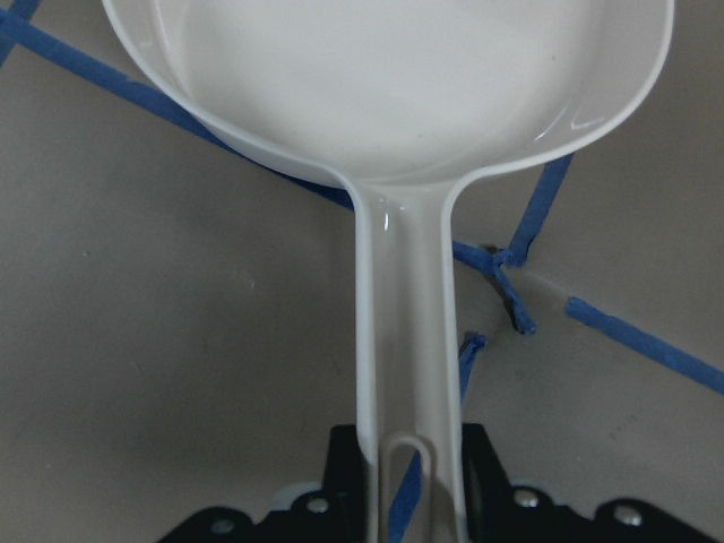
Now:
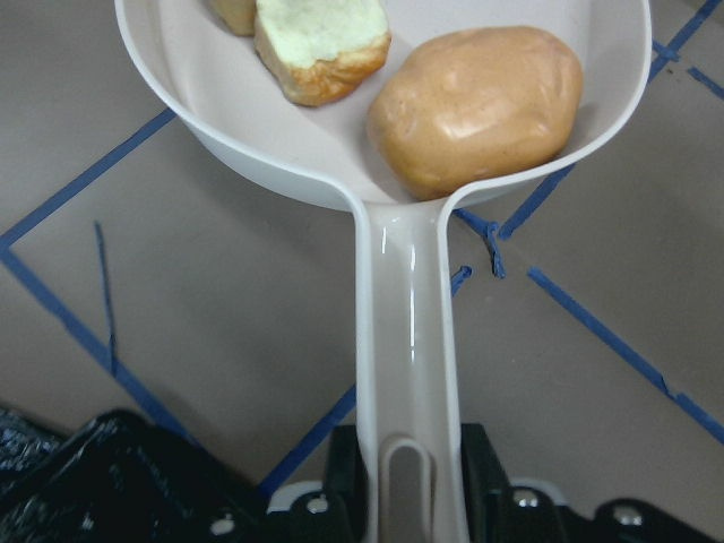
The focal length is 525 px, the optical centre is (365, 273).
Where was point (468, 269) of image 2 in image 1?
[479, 339]
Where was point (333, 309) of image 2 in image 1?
[289, 474]
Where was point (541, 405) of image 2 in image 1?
hidden
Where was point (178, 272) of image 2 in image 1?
[19, 500]
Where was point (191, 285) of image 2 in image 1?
[49, 515]
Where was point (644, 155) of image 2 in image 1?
[693, 55]
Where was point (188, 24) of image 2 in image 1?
out of view
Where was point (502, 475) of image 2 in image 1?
on the gripper
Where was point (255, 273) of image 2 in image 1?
[145, 458]
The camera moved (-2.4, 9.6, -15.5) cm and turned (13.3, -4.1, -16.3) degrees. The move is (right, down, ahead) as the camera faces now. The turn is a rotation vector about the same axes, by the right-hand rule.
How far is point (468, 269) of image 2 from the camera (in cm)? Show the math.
Match in image 1: (479, 339)
Lens distortion: small
With the camera's turn undone = (479, 339) rotated by (-13.3, 4.1, 16.3) degrees = (484, 508)
Disparity in y = 508 - 269 = 239 px
Pixels from centre = 508 - 273 = 235 px
Depth = (focal length * move down - pixels from centre * move ahead) / disparity = (525 * 9.6 - 235 * (-15.5)) / 239 = (5040 - (-3642.5)) / 239 = 8682.5 / 239 = 36.3 cm
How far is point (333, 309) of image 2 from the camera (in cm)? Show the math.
Match in image 1: (289, 474)
Lens distortion: small
With the camera's turn undone = (289, 474) rotated by (-13.3, 4.1, 16.3) degrees = (242, 596)
Disparity in y = 596 - 309 = 287 px
Pixels from centre = 596 - 273 = 323 px
Depth = (focal length * move down - pixels from centre * move ahead) / disparity = (525 * 9.6 - 323 * (-15.5)) / 287 = (5040 - (-5006.5)) / 287 = 10046.5 / 287 = 35.0 cm
